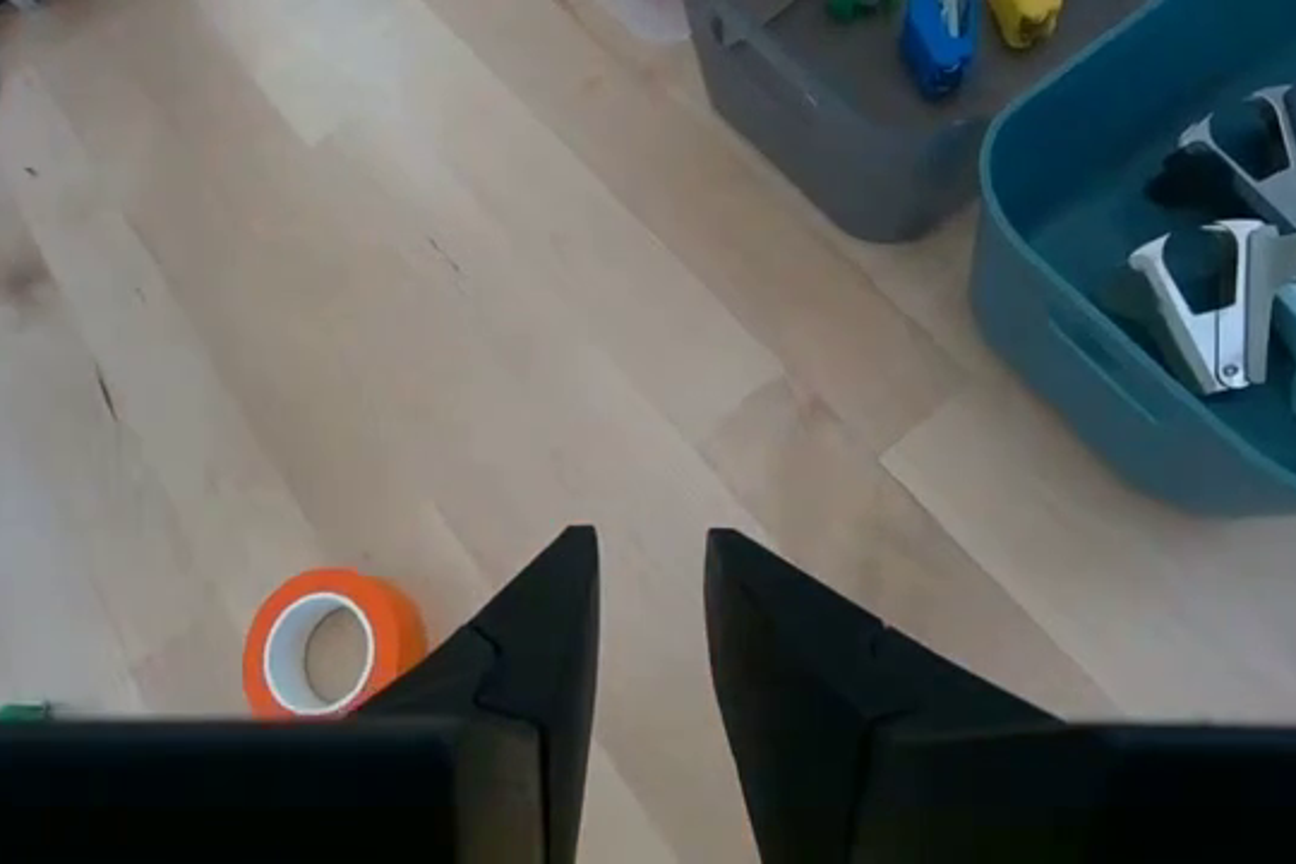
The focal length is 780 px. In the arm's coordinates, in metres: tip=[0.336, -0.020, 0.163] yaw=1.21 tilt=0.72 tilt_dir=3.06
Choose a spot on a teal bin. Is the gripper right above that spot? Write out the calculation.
Teal bin: pixel (1220, 454)
Where the gripper would land: (733, 640)
Gap right in the picture ≈ 0.128 m
Gap up in the picture ≈ 0.039 m
Picture right, in the arm's axes = (cos(yaw), sin(yaw)) = (cos(1.21), sin(1.21)) = (0.353, 0.936)
Picture up, in the arm's axes = (-sin(yaw), cos(yaw)) = (-0.936, 0.353)
Move = gap right × picture right + gap up × picture up = 0.128 × (0.353, 0.936) + 0.039 × (-0.936, 0.353) = (0.009, 0.134) m
New position = tip + move = (0.336, -0.020) + (0.009, 0.134) = (0.345, 0.114) m
Distance to move = √(0.009² + 0.134²) = 0.134 m
Lined up (within 0.02 m)? 0.134 ≥ 0.02, so no
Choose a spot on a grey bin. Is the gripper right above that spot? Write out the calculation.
Grey bin: pixel (872, 147)
Where the gripper would land: (733, 640)
Gap right in the picture ≈ 0.056 m
Gap up in the picture ≈ 0.146 m
Picture right, in the arm's axes = (cos(yaw), sin(yaw)) = (cos(1.21), sin(1.21)) = (0.353, 0.936)
Picture up, in the arm's axes = (-sin(yaw), cos(yaw)) = (-0.936, 0.353)
Move = gap right × picture right + gap up × picture up = 0.056 × (0.353, 0.936) + 0.146 × (-0.936, 0.353) = (-0.117, 0.104) m
New position = tip + move = (0.336, -0.020) + (-0.117, 0.104) = (0.219, 0.084) m
Distance to move = √((-0.117)² + 0.104²) = 0.157 m
Lined up (within 0.02 m)? 0.157 ≥ 0.02, so no
